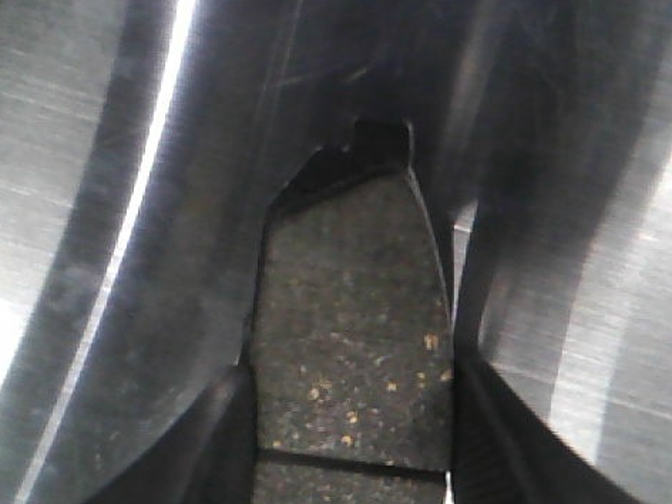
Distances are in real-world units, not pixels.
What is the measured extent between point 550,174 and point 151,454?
8.3 centimetres

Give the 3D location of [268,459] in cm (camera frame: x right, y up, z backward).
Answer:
(-1.0, -3.2, -11.0)

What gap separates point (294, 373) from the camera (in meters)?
0.11

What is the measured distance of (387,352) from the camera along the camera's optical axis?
0.363ft

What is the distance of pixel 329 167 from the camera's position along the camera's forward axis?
0.12m

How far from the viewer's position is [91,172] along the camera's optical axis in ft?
0.43

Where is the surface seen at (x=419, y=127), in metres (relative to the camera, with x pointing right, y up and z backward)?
(0.015, 0.023, -0.126)

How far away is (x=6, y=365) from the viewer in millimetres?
144

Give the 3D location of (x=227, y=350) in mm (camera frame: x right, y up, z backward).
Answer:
(-21, -19, -139)

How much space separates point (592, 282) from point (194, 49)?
8.4 cm

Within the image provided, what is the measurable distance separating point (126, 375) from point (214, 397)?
48mm

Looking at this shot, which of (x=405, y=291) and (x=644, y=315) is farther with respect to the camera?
(x=644, y=315)

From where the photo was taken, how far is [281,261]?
0.365 feet

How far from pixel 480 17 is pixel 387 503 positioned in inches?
3.22

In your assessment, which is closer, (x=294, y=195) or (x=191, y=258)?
(x=294, y=195)

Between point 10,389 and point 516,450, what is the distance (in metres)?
0.10

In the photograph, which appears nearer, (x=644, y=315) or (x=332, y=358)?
(x=332, y=358)

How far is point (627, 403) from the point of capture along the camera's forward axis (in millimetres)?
136

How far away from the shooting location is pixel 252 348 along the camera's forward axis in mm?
110

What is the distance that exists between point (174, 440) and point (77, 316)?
0.06 m

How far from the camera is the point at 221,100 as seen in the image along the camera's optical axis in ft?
0.42
